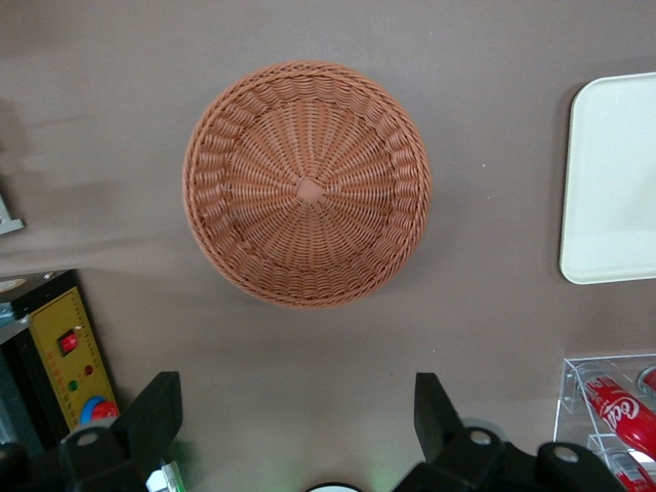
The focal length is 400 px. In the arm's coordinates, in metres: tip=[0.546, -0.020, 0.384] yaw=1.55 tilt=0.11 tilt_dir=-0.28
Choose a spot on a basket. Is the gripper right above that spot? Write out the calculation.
Basket: pixel (304, 183)
Spot straight below the gripper: (327, 216)
Error right in the image ≈ -0.028 m
Error up in the image ≈ 0.042 m
Image right, in the arm's axes = (cos(yaw), sin(yaw)) = (cos(1.55), sin(1.55)) = (0.021, 1.000)
Image up, in the arm's axes = (-sin(yaw), cos(yaw)) = (-1.000, 0.021)
Move = error right * image right + error up * image up = -0.028 * (0.021, 1.000) + 0.042 * (-1.000, 0.021) = (-0.043, -0.027) m
Goal = tip + move = (0.546, -0.020) + (-0.043, -0.027) = (0.503, -0.047) m
Distance to move = sqrt((-0.043)^2 + (-0.027)^2) = 0.051 m
Lined up (within 0.02 m)? 0.051 >= 0.02, so no
